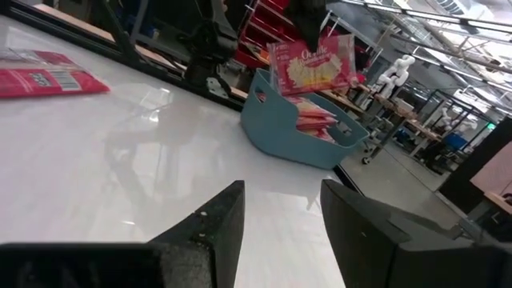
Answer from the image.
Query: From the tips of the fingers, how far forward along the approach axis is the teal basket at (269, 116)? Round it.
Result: 37 cm.
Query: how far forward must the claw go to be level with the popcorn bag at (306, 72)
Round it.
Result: 44 cm.
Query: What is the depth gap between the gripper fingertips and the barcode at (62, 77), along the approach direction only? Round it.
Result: 27 cm.
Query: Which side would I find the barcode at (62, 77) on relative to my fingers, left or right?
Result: Left.
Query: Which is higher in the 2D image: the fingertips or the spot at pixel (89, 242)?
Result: The fingertips.
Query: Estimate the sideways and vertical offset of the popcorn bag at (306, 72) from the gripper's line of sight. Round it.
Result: Right 9 cm, then up 1 cm.
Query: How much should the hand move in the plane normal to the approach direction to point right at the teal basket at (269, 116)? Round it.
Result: Right 1 cm, then down 6 cm.
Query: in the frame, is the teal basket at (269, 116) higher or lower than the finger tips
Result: Higher.
